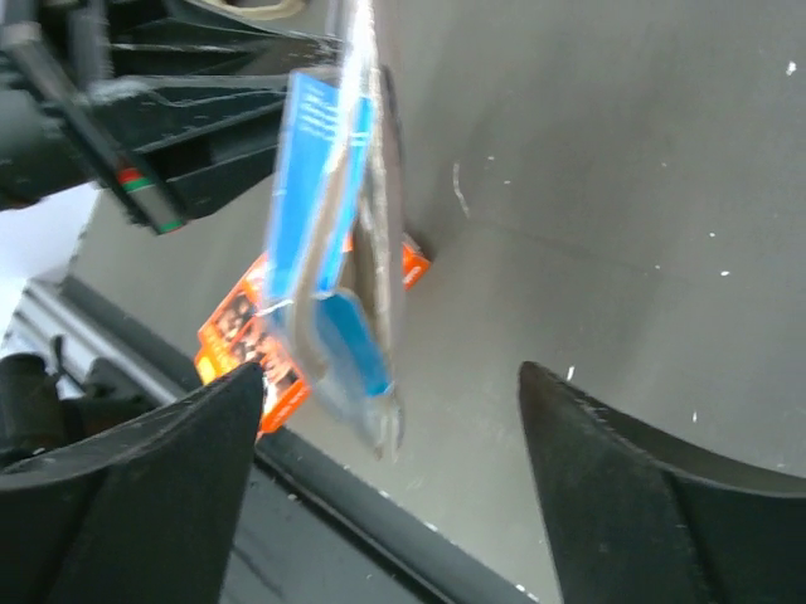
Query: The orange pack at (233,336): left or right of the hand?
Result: Left.
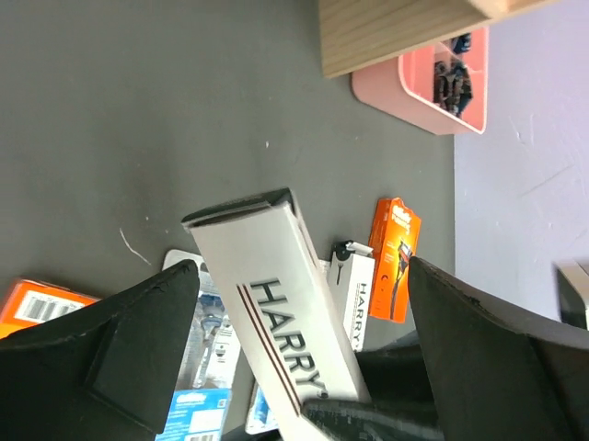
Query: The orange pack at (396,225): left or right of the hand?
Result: Right.
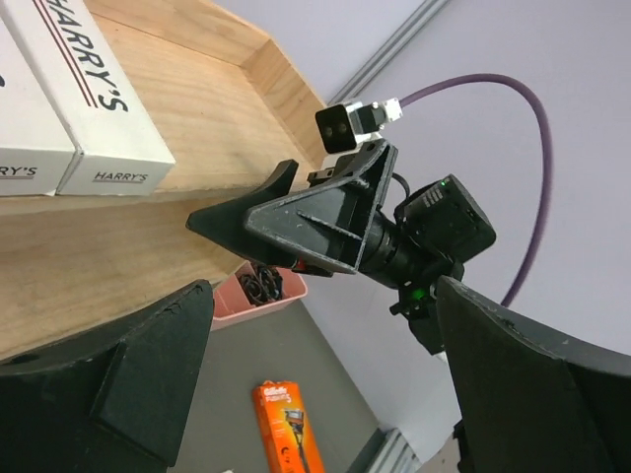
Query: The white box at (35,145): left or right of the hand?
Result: Left.
